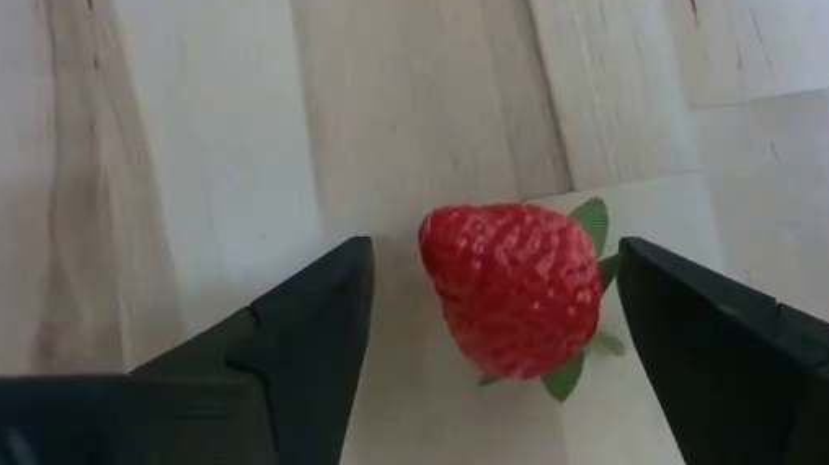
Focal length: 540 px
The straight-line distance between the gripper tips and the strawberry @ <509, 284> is 1.7 cm.
